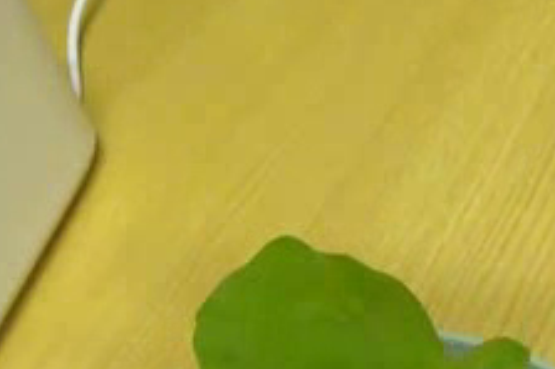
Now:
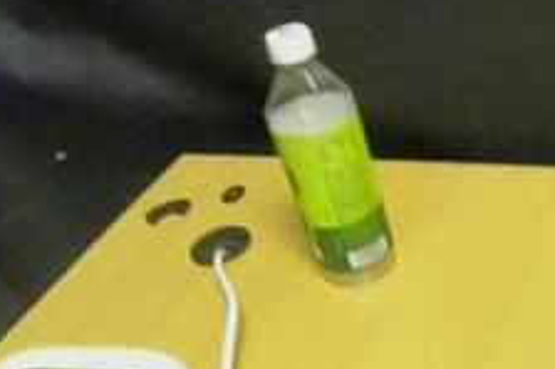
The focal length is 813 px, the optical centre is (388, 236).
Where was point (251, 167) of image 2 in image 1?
out of view
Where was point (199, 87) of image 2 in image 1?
out of view
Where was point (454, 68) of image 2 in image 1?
out of view
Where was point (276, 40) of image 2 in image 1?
out of view
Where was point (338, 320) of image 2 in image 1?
out of view
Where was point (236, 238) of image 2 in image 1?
out of view
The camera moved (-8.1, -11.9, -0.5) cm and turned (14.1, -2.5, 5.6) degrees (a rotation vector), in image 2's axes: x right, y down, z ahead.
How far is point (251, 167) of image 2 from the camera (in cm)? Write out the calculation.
Match in image 1: out of view, so can't triangulate
Estimated depth ≈ 82.5 cm
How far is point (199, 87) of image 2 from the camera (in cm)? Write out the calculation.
Match in image 1: out of view, so can't triangulate
Estimated depth ≈ 82.8 cm
